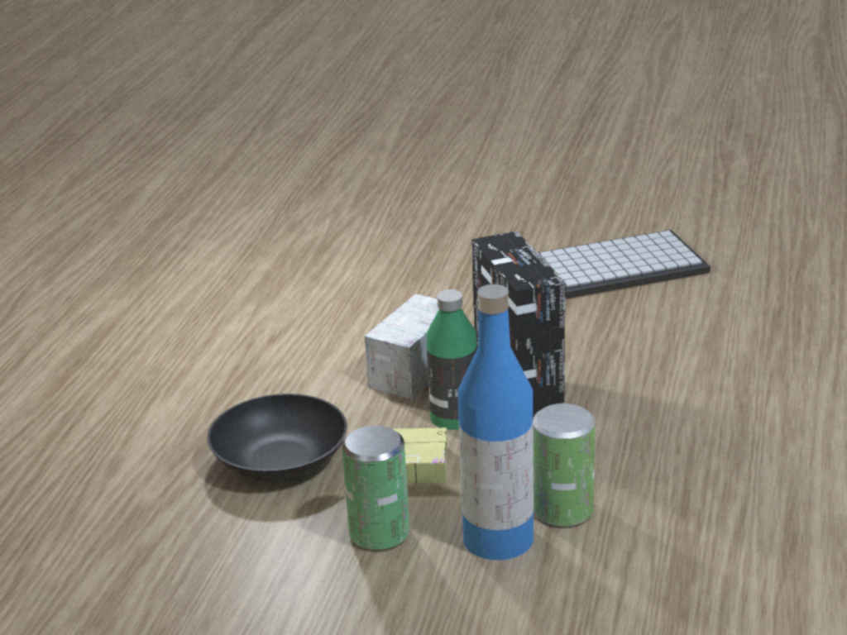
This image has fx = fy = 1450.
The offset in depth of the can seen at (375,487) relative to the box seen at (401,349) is -0.28 m.
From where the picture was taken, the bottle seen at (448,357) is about 1.70 m away.
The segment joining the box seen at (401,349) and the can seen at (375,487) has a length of 0.31 m.
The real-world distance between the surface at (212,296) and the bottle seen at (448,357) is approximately 0.51 m.
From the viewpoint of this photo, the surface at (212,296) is 2.09 m away.
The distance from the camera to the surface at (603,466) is 1.67 m.
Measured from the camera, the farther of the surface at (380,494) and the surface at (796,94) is the surface at (796,94).
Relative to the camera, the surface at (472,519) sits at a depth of 1.52 m.
